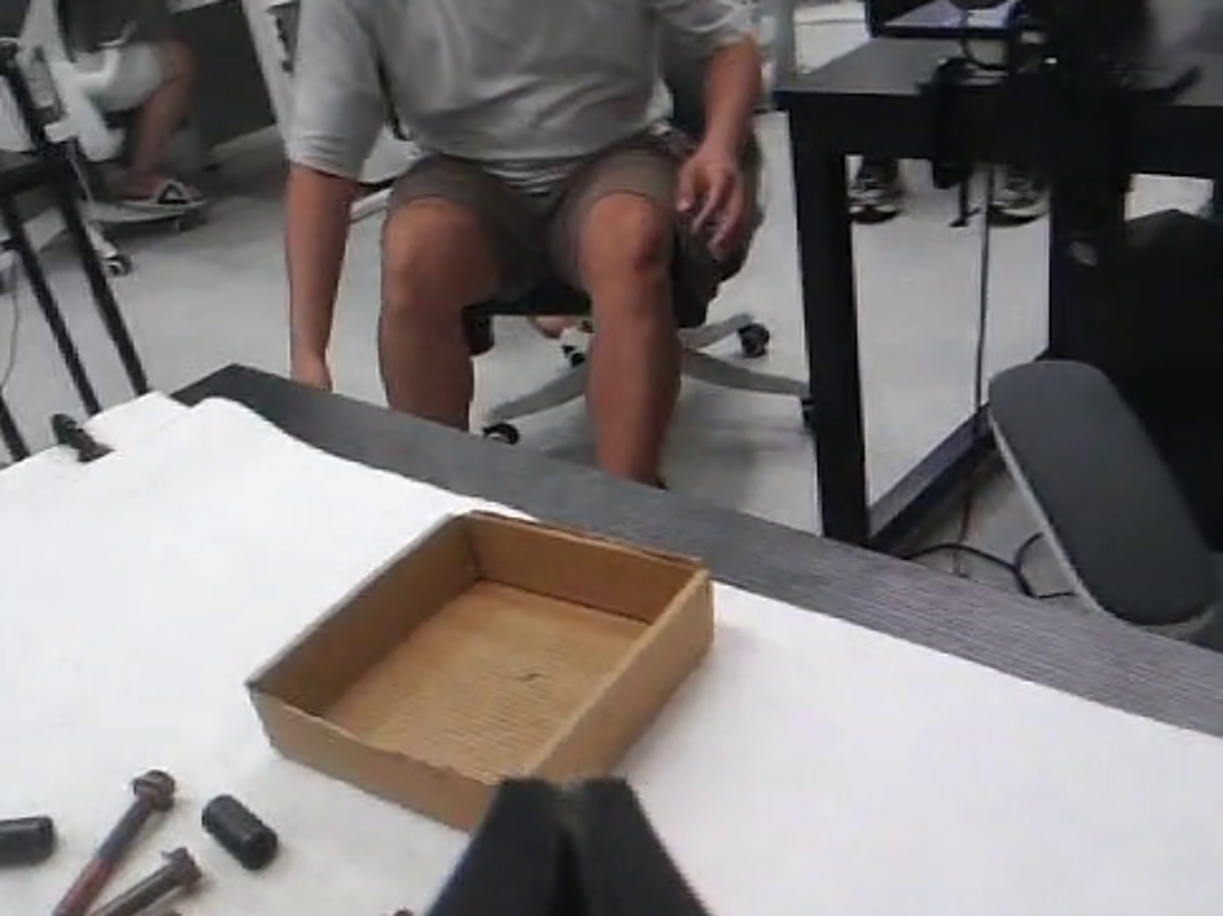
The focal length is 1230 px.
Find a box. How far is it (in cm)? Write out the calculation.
Pixel: (518, 647)
Edges: (359, 783), (640, 548)
Span in pixels = √((640 − 359)² + (783 − 548)²) = 366 px
Physical span ≈ 17.0 cm
Distance from the camera = focal length × physical span ÷ span in pixels = 1230 × 17.0 ÷ 366 = 57.1 cm
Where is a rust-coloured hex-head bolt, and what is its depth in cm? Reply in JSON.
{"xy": [152, 791], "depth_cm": 54.7}
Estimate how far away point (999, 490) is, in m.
1.991
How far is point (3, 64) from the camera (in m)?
1.993
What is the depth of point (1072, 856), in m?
0.456
